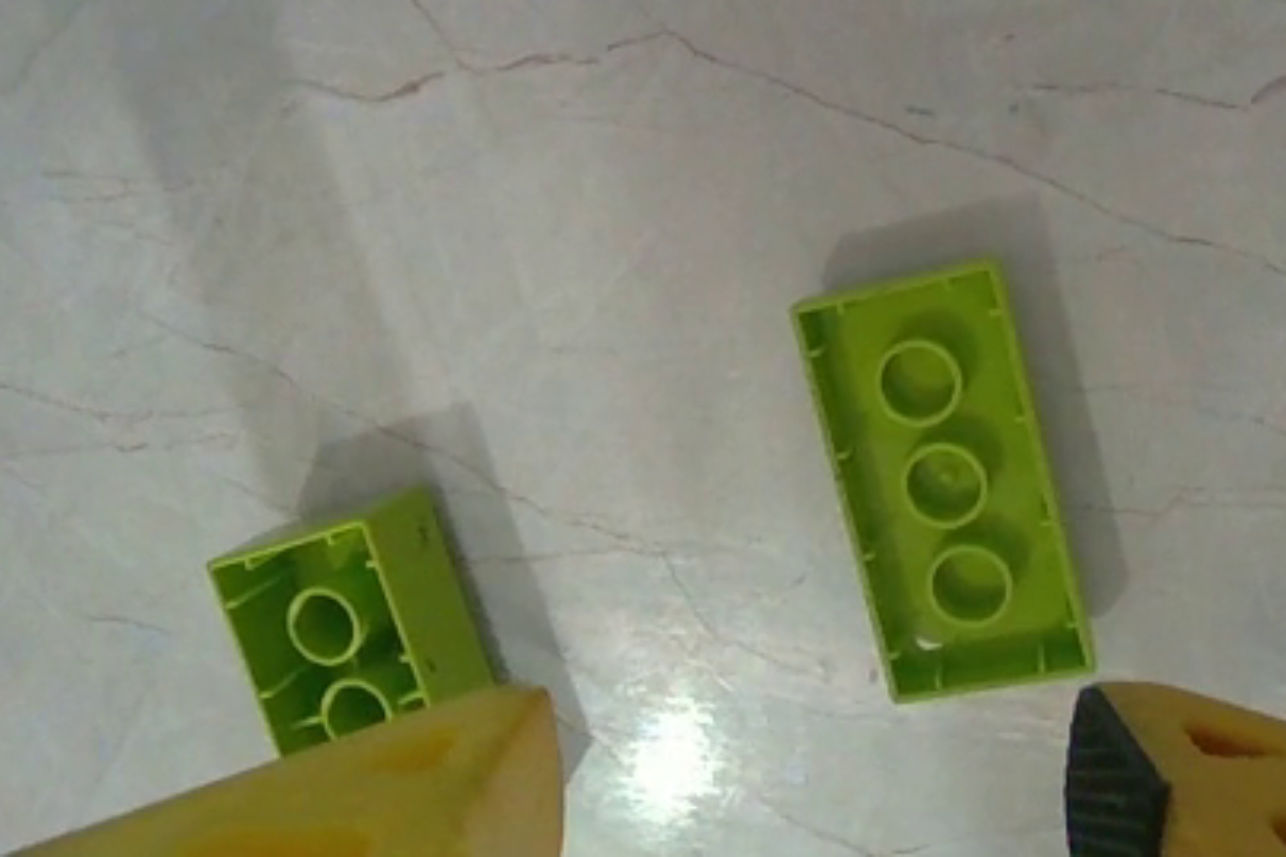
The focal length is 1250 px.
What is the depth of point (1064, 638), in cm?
19.0
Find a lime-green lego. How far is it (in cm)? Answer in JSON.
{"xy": [915, 364], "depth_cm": 18.9}
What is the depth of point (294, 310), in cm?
22.0
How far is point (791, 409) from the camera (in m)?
0.204
